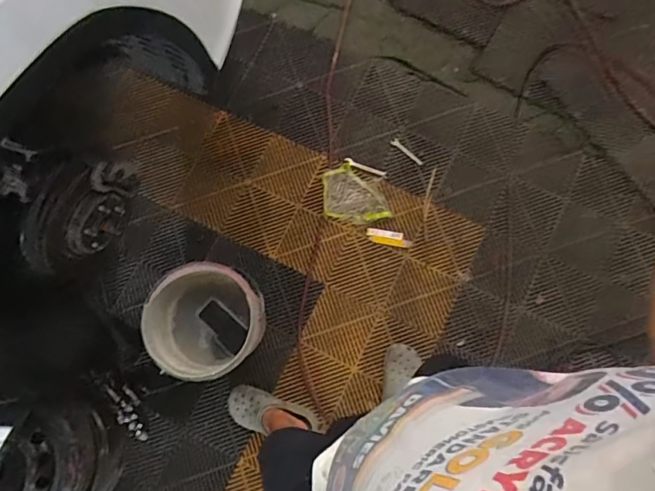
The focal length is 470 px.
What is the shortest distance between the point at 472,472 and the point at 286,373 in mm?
1253

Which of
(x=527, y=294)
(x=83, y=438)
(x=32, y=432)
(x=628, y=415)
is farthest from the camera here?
(x=527, y=294)

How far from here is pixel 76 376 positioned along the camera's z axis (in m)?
1.480

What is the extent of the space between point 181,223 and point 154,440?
0.683 meters

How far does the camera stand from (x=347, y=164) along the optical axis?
156.0cm

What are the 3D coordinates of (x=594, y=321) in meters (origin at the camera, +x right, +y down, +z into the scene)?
(0.826, 0.236, 1.450)

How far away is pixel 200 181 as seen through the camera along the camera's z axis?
159.1 centimetres

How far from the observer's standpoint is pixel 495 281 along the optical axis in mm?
1494

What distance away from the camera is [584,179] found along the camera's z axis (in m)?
1.527

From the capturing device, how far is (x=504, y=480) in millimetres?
228

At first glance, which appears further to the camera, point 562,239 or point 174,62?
point 562,239

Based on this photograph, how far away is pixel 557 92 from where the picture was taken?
5.117ft

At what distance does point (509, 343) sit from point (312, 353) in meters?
0.616

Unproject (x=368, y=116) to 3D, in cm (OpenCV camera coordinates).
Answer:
(14.1, -44.0, 160.2)

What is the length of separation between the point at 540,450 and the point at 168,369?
1.097 metres

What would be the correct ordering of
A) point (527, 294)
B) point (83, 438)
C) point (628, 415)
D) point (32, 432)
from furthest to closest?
1. point (527, 294)
2. point (83, 438)
3. point (32, 432)
4. point (628, 415)

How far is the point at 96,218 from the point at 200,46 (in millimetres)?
496

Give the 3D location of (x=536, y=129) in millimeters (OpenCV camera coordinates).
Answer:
(707, -394, 1585)

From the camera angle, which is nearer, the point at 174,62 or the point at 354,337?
the point at 174,62

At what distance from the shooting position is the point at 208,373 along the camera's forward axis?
1237 mm

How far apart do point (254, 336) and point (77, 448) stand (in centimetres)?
55.1

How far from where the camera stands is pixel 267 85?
5.653 ft
